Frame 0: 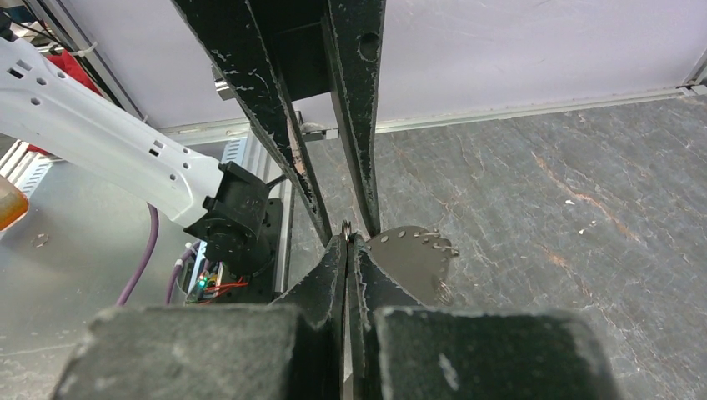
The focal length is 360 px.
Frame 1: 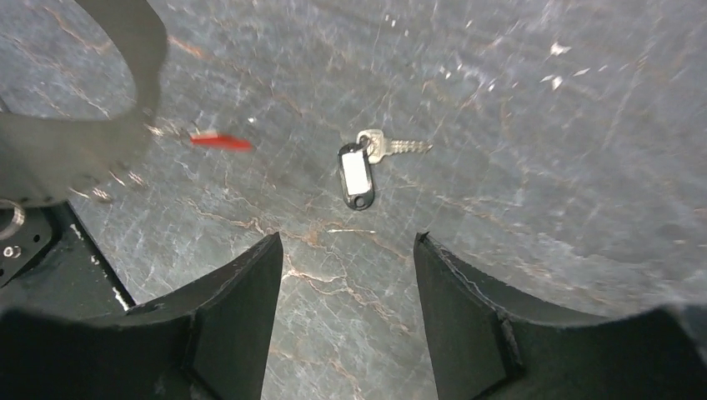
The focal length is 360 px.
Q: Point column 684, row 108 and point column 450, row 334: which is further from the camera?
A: point column 684, row 108
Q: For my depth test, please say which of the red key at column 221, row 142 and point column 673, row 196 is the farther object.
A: red key at column 221, row 142
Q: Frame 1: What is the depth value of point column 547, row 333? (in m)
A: 0.050
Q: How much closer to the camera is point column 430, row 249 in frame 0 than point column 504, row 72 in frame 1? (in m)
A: 0.067
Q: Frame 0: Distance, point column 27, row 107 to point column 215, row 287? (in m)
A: 0.266
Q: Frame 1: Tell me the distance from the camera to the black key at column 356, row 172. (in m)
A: 0.255
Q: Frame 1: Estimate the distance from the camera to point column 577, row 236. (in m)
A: 0.223
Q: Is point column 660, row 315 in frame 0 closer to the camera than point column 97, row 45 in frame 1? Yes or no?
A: no
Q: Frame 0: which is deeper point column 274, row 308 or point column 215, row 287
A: point column 215, row 287
